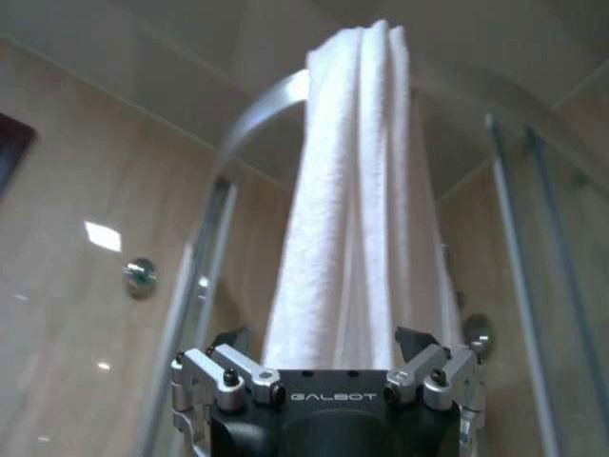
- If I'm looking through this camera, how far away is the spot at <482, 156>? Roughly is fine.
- Around 1093 millimeters.
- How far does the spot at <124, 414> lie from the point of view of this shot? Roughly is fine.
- Around 829 millimeters.
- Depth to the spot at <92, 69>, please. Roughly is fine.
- Around 1000 millimeters.
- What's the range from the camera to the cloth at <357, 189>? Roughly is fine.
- Around 348 millimeters.
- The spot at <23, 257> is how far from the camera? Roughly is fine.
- Around 872 millimeters.
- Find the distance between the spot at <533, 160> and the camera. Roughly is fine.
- Around 529 millimeters.
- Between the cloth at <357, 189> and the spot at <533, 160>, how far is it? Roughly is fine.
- Around 385 millimeters.
